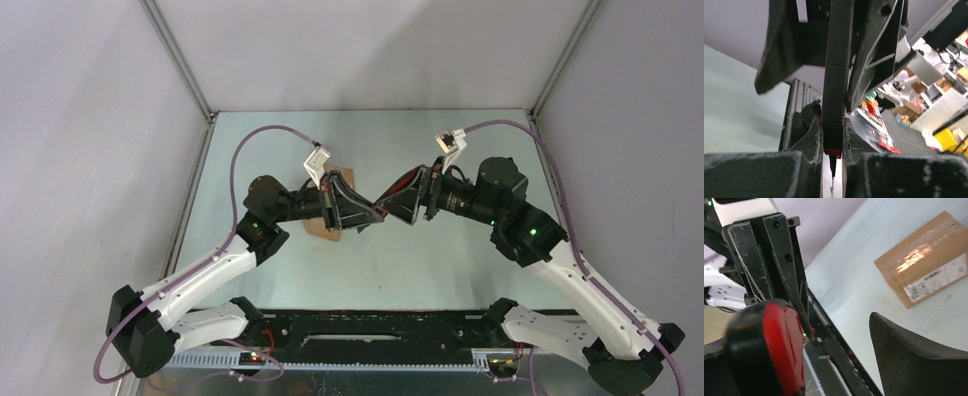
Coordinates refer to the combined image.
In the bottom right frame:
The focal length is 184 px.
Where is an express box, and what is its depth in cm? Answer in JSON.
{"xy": [928, 259], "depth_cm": 35.7}
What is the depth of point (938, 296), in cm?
43.5
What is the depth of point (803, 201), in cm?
70.4
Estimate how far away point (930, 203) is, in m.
0.548
